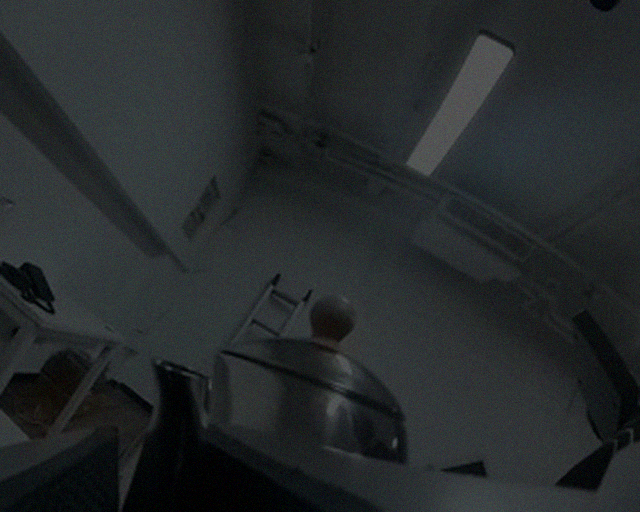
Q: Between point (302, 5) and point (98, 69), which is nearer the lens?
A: Point (98, 69).
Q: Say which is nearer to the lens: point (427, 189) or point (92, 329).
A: Point (92, 329).
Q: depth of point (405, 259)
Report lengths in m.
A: 3.80 m.
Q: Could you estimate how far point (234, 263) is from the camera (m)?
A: 3.47 m.
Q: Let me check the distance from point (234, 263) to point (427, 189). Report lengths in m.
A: 1.97 m.
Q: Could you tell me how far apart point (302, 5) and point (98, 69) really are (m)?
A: 1.50 m.
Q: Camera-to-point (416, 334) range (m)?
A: 3.60 m.
